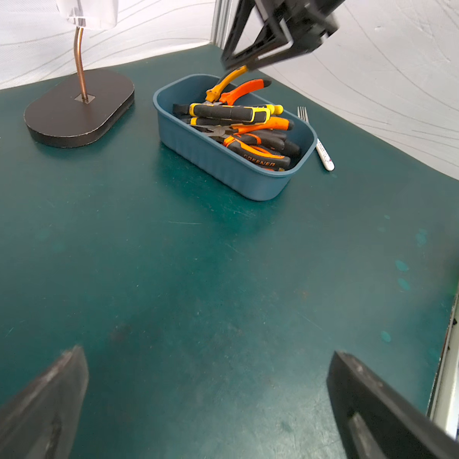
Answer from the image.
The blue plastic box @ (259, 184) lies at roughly 34.5 centimetres from the camera.
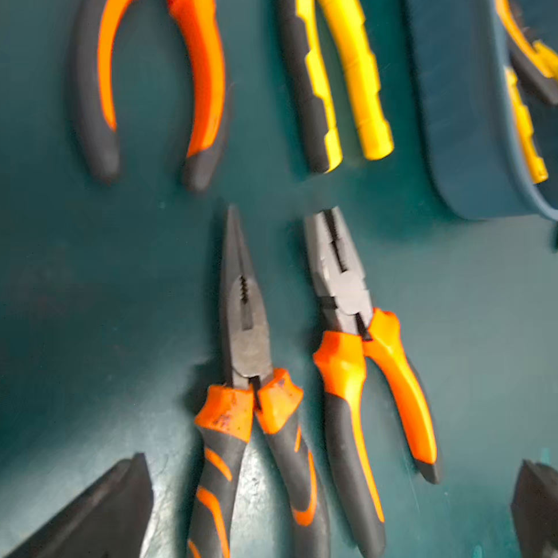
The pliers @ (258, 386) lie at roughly 15.9 centimetres from the camera.
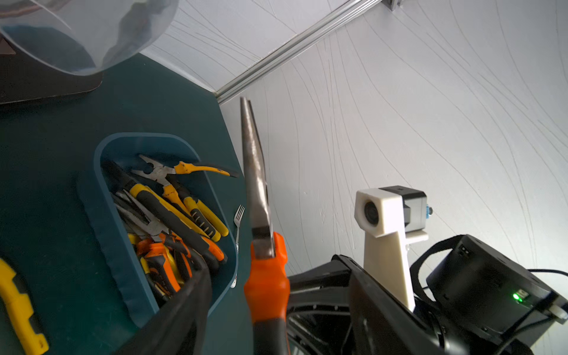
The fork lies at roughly 51.7 centimetres from the camera.
